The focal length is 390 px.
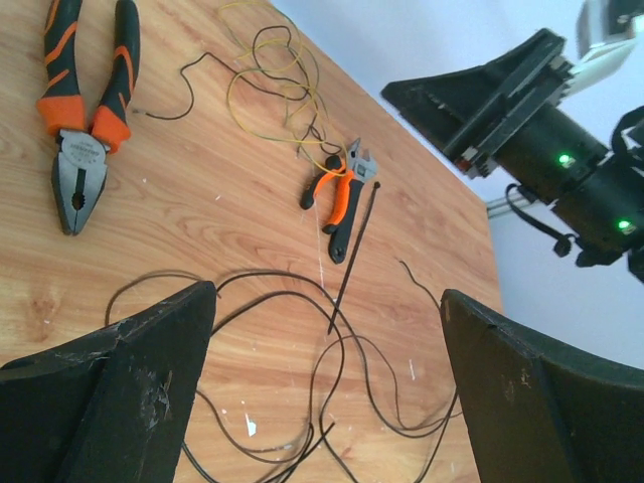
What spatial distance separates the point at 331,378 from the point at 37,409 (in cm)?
34.7

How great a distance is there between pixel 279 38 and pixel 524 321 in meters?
0.74

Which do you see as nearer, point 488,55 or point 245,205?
point 245,205

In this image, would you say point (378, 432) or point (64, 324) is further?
point (378, 432)

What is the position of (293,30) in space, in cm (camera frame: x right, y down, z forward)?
(-4.5, -27.8, 50.7)

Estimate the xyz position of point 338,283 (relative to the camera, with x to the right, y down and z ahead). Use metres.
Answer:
(0.011, 0.042, 0.435)

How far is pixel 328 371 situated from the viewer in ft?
1.27

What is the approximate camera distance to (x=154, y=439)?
0.10 m

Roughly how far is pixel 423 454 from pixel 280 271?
0.951 ft

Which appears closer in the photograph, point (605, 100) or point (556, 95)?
point (556, 95)

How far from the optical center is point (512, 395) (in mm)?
89

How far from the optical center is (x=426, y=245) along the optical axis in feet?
2.05

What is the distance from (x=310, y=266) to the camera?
16.14 inches

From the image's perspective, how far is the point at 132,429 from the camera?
0.291 ft

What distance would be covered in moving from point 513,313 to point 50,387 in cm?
90.3

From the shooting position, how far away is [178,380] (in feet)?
0.38

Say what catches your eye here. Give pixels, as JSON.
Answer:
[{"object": "zip tie", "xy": [354, 250]}, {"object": "wires", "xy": [337, 346]}]

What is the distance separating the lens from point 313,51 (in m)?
0.53
